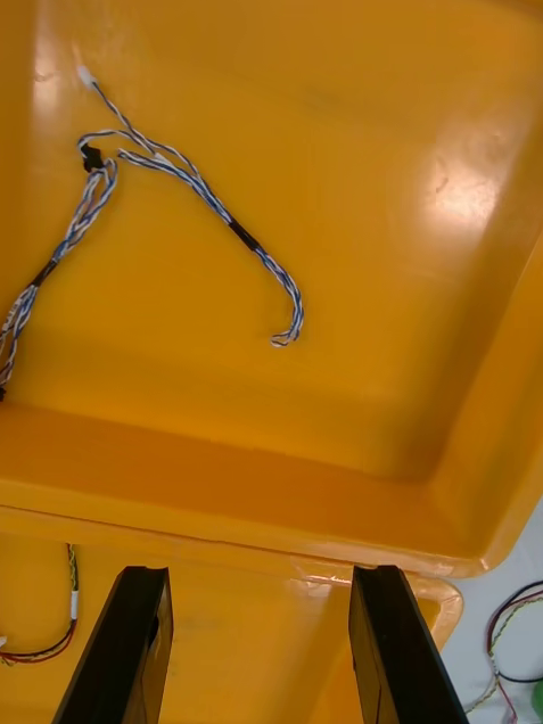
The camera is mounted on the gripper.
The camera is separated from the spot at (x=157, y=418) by 28cm.
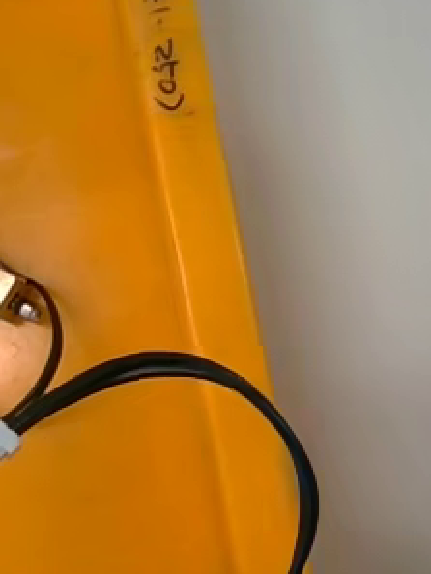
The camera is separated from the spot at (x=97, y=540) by 24cm.
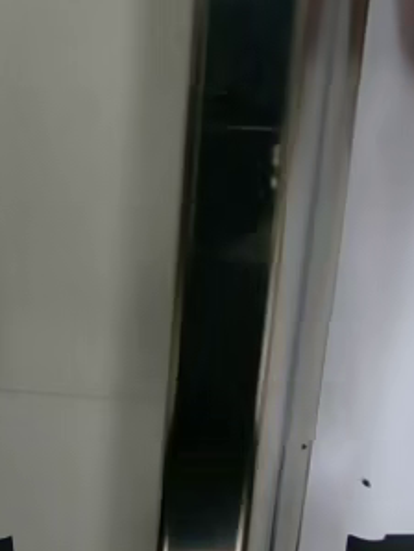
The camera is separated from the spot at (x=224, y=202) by 8cm.
